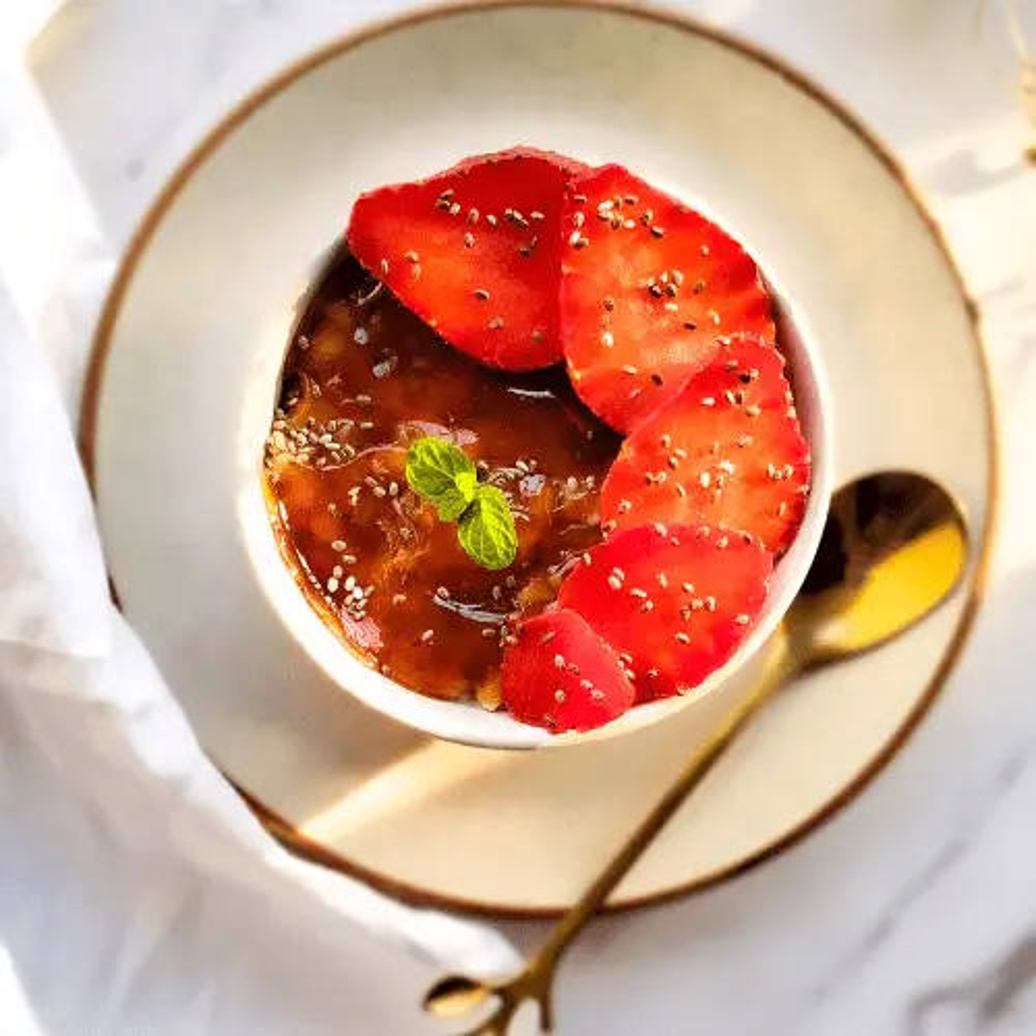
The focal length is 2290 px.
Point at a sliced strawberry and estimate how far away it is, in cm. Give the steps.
Position in the image: (647, 293)
Opposite edges: (639, 179), (653, 409)
Span in pixels = sqrt((653 - 639)**2 + (409 - 179)**2) = 230 px
Real span ~ 3.6 cm
Depth = focal length * real span / span in pixels = 2290 * 3.6 / 230 = 35.8 cm
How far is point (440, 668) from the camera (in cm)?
36.7
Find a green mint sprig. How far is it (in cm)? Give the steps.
Position in the image: (463, 500)
Opposite edges: (415, 442), (512, 562)
Span in pixels = sqrt((512 - 415)**2 + (562 - 442)**2) = 154 px
Real span ~ 2.4 cm
Depth = focal length * real span / span in pixels = 2290 * 2.4 / 154 = 35.7 cm
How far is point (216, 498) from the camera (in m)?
0.39
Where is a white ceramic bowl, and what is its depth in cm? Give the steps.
Position in the image: (471, 713)
Opposite edges: (276, 610), (827, 502)
Span in pixels = sqrt((827 - 276)**2 + (610 - 502)**2) = 561 px
Real span ~ 8.8 cm
Depth = focal length * real span / span in pixels = 2290 * 8.8 / 561 = 35.9 cm
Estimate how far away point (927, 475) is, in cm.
38.3
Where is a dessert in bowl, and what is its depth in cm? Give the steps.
Position in the image: (545, 452)
Opposite edges: (541, 742), (545, 154)
Span in pixels = sqrt((545 - 541)**2 + (742 - 154)**2) = 588 px
Real span ~ 9.3 cm
Depth = focal length * real span / span in pixels = 2290 * 9.3 / 588 = 36.2 cm
